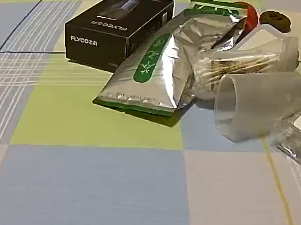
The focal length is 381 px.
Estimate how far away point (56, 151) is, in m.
0.286
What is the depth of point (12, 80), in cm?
35.8
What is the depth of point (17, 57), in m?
0.393
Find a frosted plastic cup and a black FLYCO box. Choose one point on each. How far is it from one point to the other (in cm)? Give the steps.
Frosted plastic cup: pixel (257, 105), depth ≈ 30.4 cm
Black FLYCO box: pixel (119, 29), depth ≈ 36.9 cm
Gap across the image ≈ 15.7 cm
Depth gap = 36.9 - 30.4 = 6.5 cm
Straight-line distance = sqrt(gap across the image^2 + depth gap^2) = sqrt(15.7^2 + 6.5^2) = 17.0 cm
